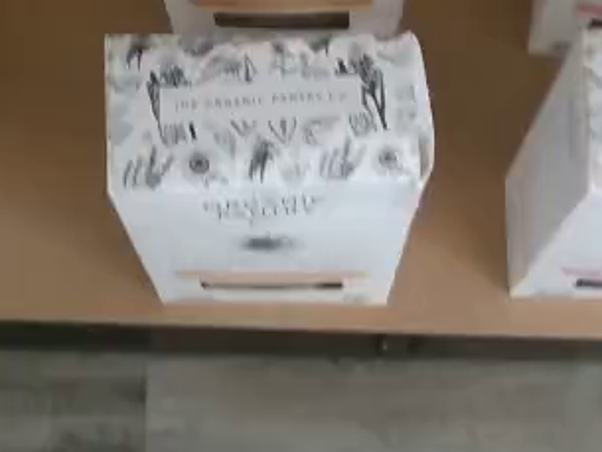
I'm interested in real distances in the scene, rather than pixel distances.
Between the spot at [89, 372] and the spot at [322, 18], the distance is ten inches.
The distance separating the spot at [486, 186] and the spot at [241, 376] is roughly seven inches.
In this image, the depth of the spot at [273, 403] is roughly twenty-seven inches.
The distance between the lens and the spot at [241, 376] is twenty-seven inches.
